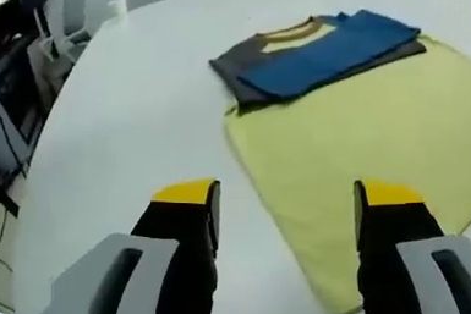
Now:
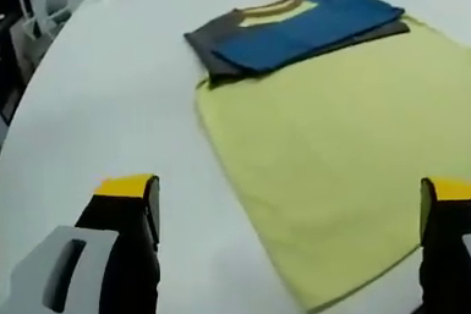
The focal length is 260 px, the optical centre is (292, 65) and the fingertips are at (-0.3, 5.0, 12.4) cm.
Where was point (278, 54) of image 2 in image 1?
[302, 79]
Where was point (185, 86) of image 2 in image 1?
[213, 111]
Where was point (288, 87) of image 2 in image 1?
[313, 111]
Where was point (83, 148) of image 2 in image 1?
[113, 171]
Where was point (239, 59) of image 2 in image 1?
[265, 85]
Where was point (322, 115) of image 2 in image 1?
[347, 138]
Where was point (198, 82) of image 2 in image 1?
[227, 109]
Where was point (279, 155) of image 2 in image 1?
[308, 177]
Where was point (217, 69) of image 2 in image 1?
[244, 95]
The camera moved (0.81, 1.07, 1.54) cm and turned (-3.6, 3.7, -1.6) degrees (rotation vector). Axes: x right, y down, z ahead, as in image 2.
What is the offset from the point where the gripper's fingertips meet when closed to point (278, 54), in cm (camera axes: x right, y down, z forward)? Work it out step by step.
In image 1: (302, 79)
Lens distortion: small
With the camera's turn undone = (302, 79) rotated by (3.6, -3.7, 1.6) degrees = (285, 63)
Shift in y = 63 − 54 = 9 px, too small to triangulate
Depth by eye ≈ 31.8 cm
Right of the camera = (x − centre x) × depth / focal length = (278 − 292) × 31.8 / 260 = -1.7 cm
Down from the camera = (y − centre y) × depth / focal length = (54 − 65) × 31.8 / 260 = -1.3 cm
Offset = (right, down, depth) − fingertips = (-1.7, -1.3, 31.8) − (-0.3, 5.0, 12.4) = (-1.4, -6.3, 19.4) cm
Between the fingers? no
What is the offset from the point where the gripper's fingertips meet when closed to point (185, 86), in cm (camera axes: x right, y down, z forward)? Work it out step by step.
In image 1: (213, 111)
Lens distortion: small
With the camera's turn undone = (213, 111) rotated by (3.6, -3.7, 1.6) degrees = (194, 93)
Shift in x = 194 − 185 = 9 px, too small to triangulate
Depth by eye ≈ 28.4 cm
Right of the camera ≈ -12.4 cm
Down from the camera ≈ 2.4 cm
Offset = (right, down, depth) − fingertips = (-12.4, 2.4, 28.4) − (-0.3, 5.0, 12.4) = (-12.1, -2.6, 16.0) cm
Between the fingers? no
